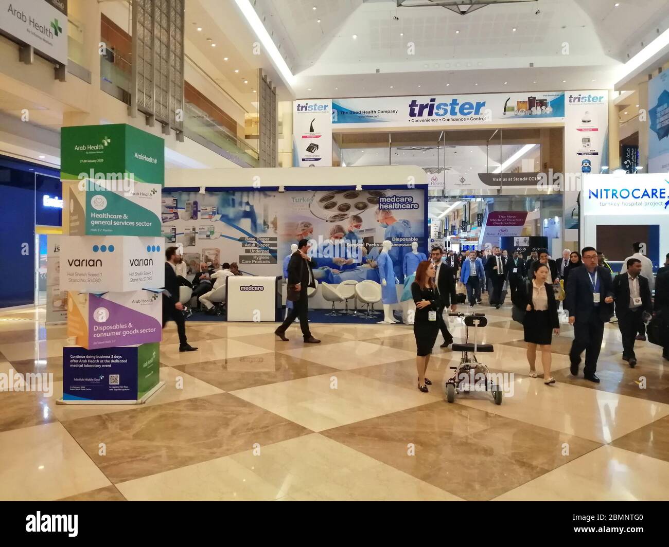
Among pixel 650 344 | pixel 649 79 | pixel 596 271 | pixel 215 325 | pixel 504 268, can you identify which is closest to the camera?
pixel 596 271

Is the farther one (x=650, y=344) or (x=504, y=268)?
(x=504, y=268)

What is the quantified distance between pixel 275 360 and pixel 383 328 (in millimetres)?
3226

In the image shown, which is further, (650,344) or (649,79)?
(649,79)

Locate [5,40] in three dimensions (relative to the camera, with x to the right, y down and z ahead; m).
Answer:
(-4.72, -3.35, 6.83)

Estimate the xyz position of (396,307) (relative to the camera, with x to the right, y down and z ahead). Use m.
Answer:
(1.27, 0.69, 9.77)

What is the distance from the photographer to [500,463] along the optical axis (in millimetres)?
3064

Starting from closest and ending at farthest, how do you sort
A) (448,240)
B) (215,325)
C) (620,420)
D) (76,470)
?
1. (76,470)
2. (620,420)
3. (215,325)
4. (448,240)

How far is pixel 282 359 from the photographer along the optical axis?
20.2ft

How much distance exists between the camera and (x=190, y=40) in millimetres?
13938

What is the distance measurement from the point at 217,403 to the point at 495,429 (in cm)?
238

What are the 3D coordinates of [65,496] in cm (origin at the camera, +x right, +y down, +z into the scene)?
(-147, 122, 260)

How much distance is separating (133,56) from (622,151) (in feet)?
61.5

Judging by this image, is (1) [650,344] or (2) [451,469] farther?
(1) [650,344]

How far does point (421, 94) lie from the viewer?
719 inches

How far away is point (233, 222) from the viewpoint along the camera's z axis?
11.1 metres

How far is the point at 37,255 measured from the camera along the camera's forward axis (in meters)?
12.9

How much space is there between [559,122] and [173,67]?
43.6 ft

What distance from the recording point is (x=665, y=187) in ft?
35.3

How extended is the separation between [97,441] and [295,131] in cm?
1648

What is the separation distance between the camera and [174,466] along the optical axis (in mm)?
2984

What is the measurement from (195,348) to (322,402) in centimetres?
301

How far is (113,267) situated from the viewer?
4.17 m
